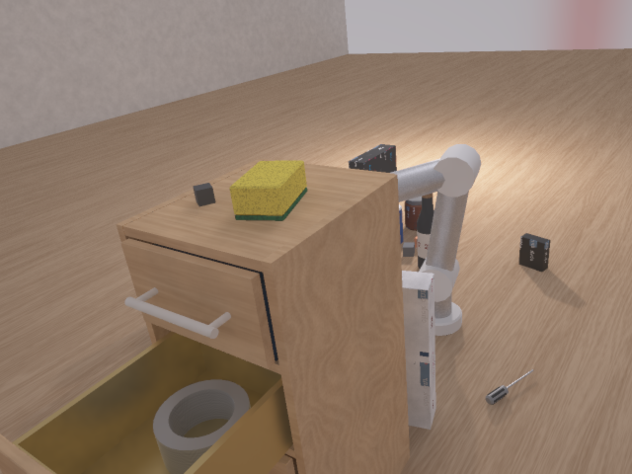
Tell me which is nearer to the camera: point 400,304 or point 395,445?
point 400,304

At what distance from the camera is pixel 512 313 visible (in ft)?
4.022

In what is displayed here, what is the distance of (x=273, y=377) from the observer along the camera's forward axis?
2.156 feet

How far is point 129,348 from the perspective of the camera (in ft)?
4.188

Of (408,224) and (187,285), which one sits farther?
(408,224)

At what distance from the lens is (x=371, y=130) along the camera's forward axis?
114.01 inches

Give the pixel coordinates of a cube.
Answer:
[203, 195]

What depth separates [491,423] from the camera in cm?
93.6

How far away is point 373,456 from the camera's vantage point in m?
0.761

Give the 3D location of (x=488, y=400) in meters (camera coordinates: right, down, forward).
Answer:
(0.325, 0.308, 0.971)

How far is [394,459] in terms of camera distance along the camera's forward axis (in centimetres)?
83.2

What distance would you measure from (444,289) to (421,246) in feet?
1.020

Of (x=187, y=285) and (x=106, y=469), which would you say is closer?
(x=187, y=285)

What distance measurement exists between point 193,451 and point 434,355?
1.624 ft

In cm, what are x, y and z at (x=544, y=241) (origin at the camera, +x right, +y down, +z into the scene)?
(60.1, 1.2, 134.8)

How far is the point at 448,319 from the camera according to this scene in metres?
1.175

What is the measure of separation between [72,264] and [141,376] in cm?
124.5

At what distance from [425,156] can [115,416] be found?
198.9 centimetres

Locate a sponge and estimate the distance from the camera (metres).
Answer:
[269, 191], 0.562 metres

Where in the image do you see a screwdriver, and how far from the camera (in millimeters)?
[501,391], 977 millimeters
